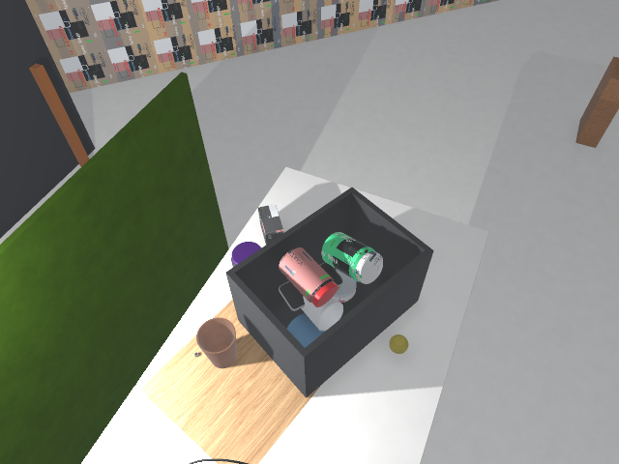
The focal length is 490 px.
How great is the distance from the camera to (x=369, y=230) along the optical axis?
1.234 metres

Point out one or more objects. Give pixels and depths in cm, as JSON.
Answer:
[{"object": "jar", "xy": [308, 276], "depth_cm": 105.7}, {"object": "ball", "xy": [398, 344], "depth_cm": 114.6}, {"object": "cup", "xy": [218, 340], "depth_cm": 117.4}, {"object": "box", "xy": [270, 222], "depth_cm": 133.3}]

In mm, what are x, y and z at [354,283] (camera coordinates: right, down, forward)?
(115, 132, 1256)

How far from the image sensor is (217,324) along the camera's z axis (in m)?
1.130

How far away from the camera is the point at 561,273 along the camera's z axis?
2428 mm

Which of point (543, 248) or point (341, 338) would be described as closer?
point (341, 338)

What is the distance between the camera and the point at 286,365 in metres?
1.091

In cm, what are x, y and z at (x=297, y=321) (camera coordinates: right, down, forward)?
(-2.8, 20.7, 114.3)

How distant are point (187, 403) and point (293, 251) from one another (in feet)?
1.377

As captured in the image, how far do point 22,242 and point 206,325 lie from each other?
45.5cm

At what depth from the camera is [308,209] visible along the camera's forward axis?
1.463 meters

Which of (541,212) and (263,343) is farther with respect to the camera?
(541,212)

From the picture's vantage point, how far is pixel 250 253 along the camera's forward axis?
1.245 meters

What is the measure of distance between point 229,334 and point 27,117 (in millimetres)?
2028

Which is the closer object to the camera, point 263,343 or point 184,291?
point 263,343

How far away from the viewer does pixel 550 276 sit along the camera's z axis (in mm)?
2415

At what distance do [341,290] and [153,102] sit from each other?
0.744m

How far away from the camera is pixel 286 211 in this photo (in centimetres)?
145.9
